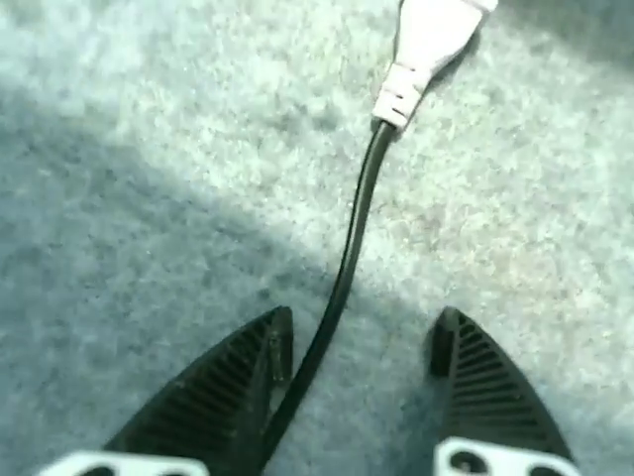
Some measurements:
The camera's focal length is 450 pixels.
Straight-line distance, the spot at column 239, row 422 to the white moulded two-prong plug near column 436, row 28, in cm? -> Approx. 9.8 cm.
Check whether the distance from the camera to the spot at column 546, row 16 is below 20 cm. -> Yes.
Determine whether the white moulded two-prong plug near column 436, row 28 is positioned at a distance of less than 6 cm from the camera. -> No.
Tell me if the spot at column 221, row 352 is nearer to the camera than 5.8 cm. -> No.
